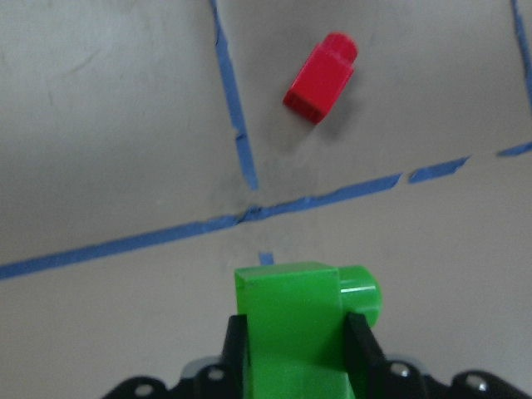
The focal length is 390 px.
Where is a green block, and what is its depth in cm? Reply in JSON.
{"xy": [296, 303], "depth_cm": 14.1}
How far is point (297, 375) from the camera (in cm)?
14.0
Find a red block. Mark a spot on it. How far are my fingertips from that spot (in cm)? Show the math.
Where the fingertips would meet: at (296, 338), depth ≈ 16.0 cm
Red block: at (318, 85), depth ≈ 25.9 cm
Ahead = object depth − fingertip depth = 25.9 − 16.0 = 9.9 cm
Right of the fingertips ≈ 2.2 cm
Down from the fingertips ≈ -13.4 cm
Straight-line distance = √(ahead² + right² + down²) = √(9.9² + 2.2² + (-13.4)²) = 16.8 cm
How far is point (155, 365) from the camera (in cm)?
27.2
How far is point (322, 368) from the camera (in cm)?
14.1
